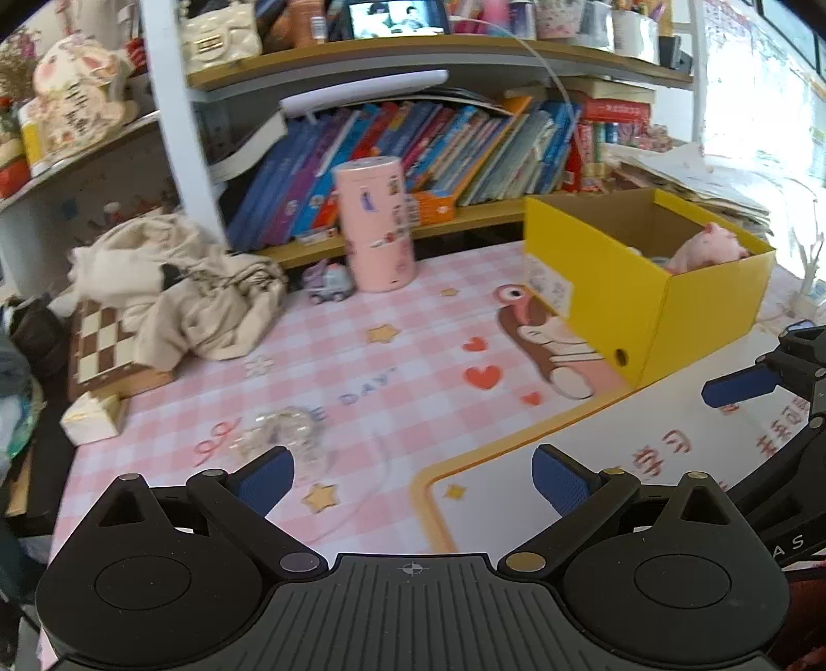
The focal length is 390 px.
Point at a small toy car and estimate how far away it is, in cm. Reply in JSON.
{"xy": [328, 282], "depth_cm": 47.2}
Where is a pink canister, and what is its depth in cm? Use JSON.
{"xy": [377, 227], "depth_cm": 43.9}
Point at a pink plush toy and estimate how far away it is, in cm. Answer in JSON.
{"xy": [705, 248], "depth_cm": 28.2}
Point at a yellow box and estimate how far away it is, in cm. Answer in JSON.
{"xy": [687, 305], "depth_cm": 26.6}
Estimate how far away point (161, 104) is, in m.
0.314
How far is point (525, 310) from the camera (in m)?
0.432
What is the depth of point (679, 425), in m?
0.276
